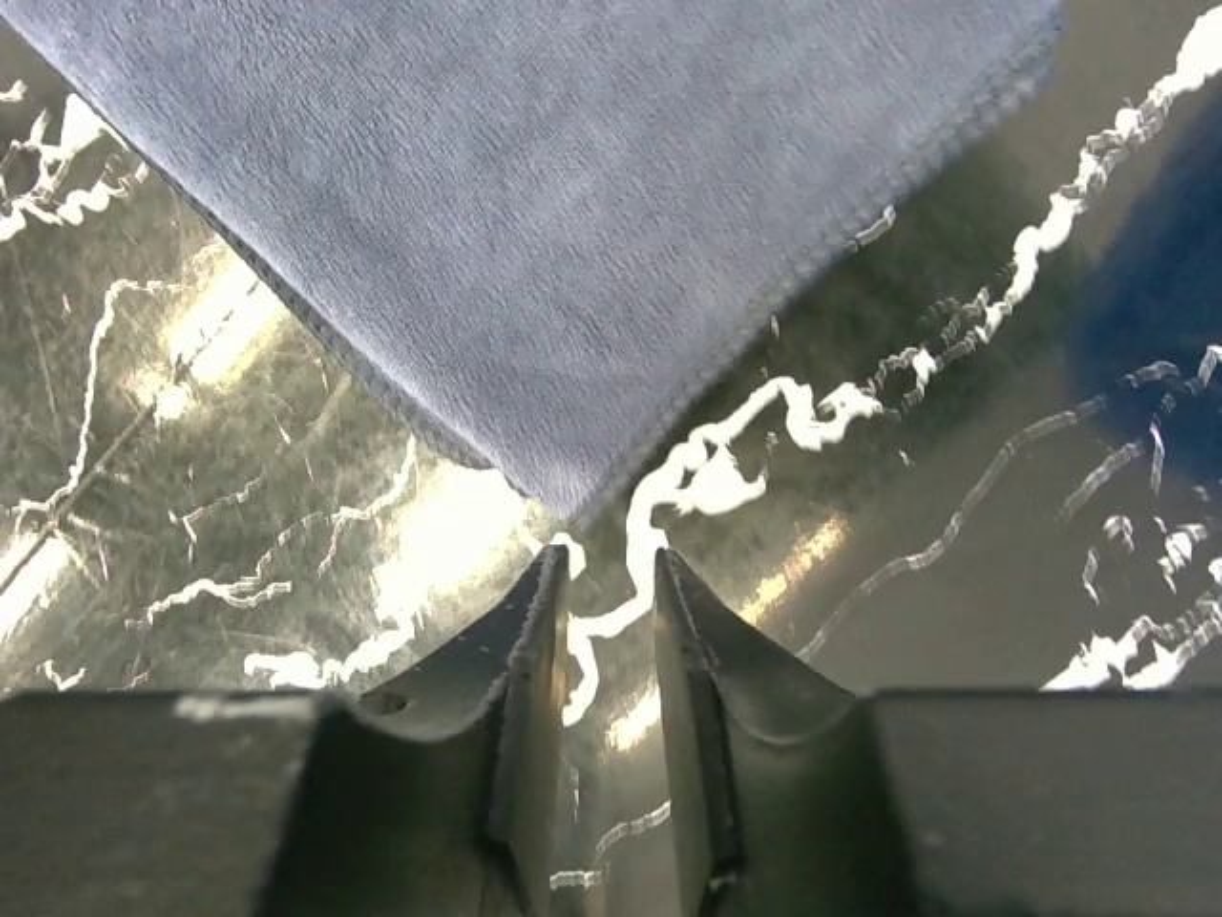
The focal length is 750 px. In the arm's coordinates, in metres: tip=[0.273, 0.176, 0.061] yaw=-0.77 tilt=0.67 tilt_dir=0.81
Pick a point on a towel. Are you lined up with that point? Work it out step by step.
Towel: pixel (537, 211)
Where the gripper would land, going straight down: (614, 501)
Gap right in the picture ≈ -0.017 m
Gap up in the picture ≈ 0.072 m
Picture right, in the arm's axes = (cos(yaw), sin(yaw)) = (cos(-0.77), sin(-0.77)) = (0.718, -0.696)
Picture up, in the arm's axes = (-sin(yaw), cos(yaw)) = (0.696, 0.718)
Move = gap right · picture right + gap up · picture up = -0.017 · (0.718, -0.696) + 0.072 · (0.696, 0.718) = (0.038, 0.064) m
Goal = tip + move = (0.273, 0.176) + (0.038, 0.064) = (0.311, 0.240) m
Distance to move = √(0.038² + 0.064²) = 0.074 m
Lined up (within 0.02 m)? 0.074 ≥ 0.02, so no
